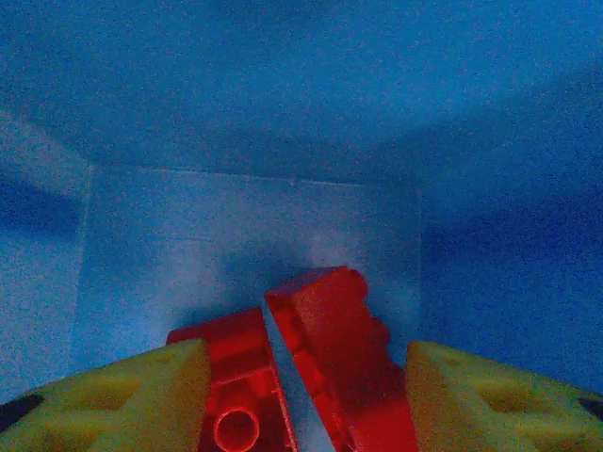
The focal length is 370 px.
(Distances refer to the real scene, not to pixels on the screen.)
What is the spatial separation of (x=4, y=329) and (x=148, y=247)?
4.7 centimetres

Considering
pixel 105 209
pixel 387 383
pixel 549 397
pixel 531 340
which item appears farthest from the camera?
pixel 105 209

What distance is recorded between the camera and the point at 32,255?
0.103 meters

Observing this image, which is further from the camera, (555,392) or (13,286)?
(13,286)

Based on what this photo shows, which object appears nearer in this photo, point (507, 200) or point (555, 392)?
point (555, 392)

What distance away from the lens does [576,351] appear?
2.88 inches

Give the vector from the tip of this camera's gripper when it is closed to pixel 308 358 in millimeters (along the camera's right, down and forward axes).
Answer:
(1, 8, 24)

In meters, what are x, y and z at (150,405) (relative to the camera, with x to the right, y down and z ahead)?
(-0.025, 0.030, 0.061)

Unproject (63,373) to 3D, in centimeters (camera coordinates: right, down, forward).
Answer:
(-8.0, 5.0, 12.2)

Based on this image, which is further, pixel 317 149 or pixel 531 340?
pixel 317 149

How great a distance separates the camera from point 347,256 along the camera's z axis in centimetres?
13.6

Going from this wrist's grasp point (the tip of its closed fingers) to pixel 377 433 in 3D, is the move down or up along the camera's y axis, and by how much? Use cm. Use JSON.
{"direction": "down", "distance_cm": 2.4}

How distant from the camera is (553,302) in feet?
0.260

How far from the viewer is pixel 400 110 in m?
0.085

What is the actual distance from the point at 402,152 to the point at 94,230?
4.19 inches

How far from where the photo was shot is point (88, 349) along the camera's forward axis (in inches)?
4.92

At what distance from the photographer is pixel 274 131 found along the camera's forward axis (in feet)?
0.322

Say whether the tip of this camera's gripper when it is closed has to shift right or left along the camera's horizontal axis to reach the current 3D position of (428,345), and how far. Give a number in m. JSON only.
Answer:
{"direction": "right", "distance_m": 0.028}

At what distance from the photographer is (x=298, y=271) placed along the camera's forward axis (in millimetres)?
135

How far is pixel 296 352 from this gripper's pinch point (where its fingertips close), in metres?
0.027

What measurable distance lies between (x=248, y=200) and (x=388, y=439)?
88 millimetres

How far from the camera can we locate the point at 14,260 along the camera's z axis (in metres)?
0.097

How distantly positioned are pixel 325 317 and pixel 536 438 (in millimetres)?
57

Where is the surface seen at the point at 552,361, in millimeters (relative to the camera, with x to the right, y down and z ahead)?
(55, 30, 79)

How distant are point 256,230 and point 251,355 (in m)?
0.044

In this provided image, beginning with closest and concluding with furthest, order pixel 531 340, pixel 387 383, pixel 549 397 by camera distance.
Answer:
pixel 549 397, pixel 531 340, pixel 387 383

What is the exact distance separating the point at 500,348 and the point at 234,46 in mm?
97
